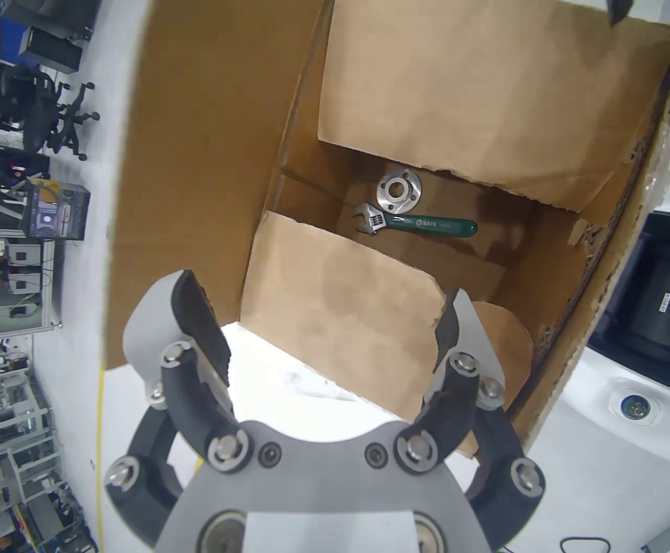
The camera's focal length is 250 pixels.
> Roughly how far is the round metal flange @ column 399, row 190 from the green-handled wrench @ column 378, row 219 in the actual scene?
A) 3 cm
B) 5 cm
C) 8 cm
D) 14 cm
B)
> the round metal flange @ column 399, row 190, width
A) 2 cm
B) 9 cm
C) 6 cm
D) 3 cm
C)
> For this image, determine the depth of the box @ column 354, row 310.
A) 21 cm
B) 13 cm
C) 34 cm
A)
